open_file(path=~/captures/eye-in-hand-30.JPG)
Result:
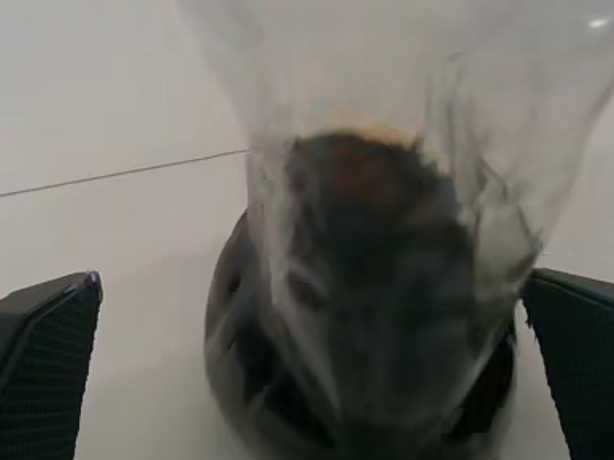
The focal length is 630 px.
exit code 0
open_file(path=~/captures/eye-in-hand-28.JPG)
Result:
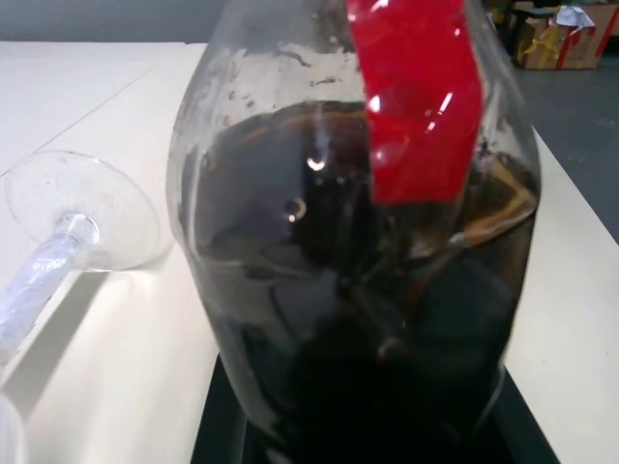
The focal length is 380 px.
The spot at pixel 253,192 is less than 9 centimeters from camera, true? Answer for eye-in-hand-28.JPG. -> Nope
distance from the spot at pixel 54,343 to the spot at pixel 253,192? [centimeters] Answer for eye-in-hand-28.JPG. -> 12.4 centimeters
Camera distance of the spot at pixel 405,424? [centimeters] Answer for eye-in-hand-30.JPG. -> 8.0 centimeters
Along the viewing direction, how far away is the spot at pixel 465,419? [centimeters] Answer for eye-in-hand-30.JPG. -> 9.0 centimeters
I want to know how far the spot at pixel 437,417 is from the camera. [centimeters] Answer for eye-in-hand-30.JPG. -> 8.2 centimeters
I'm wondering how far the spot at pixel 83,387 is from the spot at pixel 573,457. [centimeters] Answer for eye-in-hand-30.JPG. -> 6.9 centimeters
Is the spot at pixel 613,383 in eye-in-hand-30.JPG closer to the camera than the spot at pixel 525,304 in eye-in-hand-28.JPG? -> Yep
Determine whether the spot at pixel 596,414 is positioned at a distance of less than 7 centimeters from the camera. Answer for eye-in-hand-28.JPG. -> Nope
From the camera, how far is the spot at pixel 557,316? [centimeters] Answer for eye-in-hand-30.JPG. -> 9.2 centimeters
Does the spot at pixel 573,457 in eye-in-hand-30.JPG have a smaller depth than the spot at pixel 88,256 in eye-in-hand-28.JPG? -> Yep
